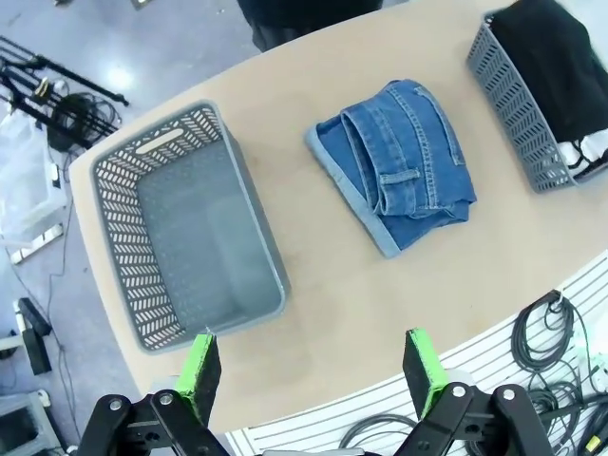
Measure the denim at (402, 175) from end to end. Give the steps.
Physical span ≈ 21.1 cm
Endpoints: (361, 102), (432, 228)
Span in pixels = sqrt((432 - 361)^2 + (228 - 102)^2) = 145 px
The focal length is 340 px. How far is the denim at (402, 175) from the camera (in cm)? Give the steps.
Distance from the camera = focal length * physical span / span in pixels = 340 * 21.1 / 145 = 49.5 cm
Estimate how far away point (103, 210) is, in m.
0.447
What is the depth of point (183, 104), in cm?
57.4
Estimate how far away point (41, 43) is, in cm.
170.5
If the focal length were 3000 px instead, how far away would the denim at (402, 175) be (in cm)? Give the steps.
Distance from the camera = focal length * physical span / span in pixels = 3000 * 21.1 / 145 = 436.6 cm
